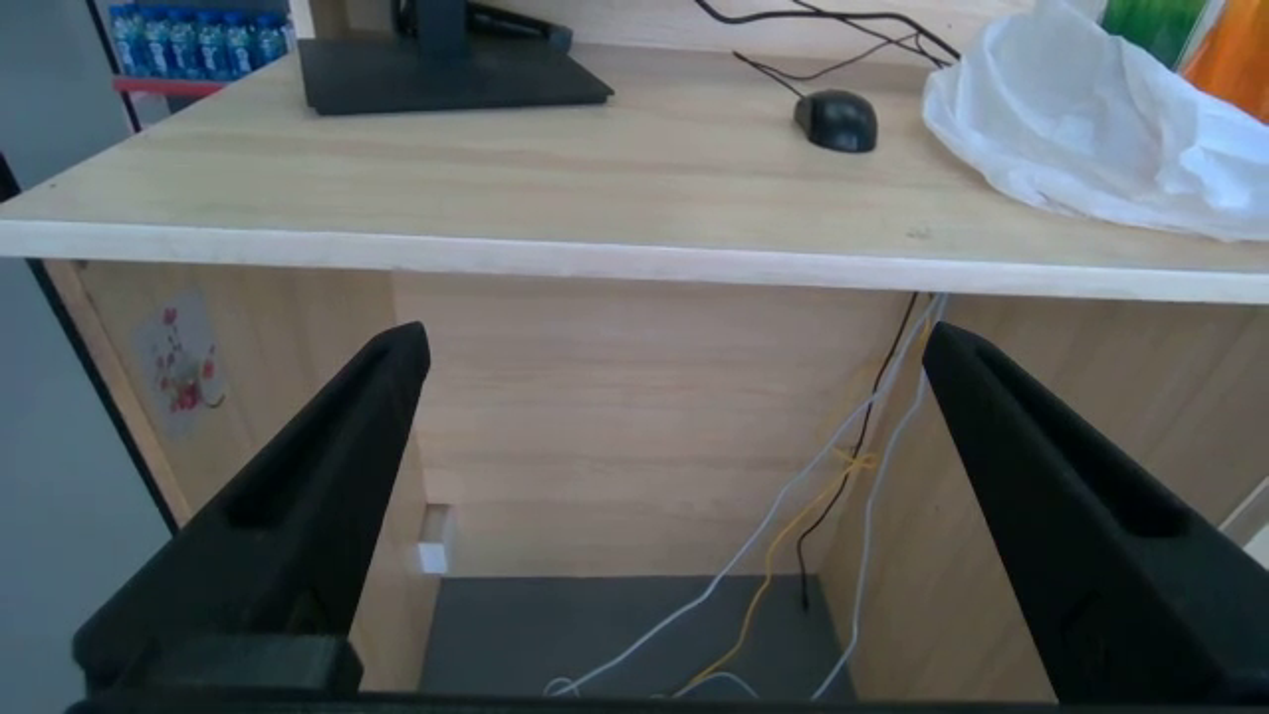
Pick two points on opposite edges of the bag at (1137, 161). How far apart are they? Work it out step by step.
Physical size ~ 21.9 cm
Edge pixels: (973, 46), (1251, 241)
Size in pixels = sqrt((1251 - 973)**2 + (241 - 46)**2) = 340 px
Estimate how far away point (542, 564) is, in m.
1.253
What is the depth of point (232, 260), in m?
0.303
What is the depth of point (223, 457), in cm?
50.8
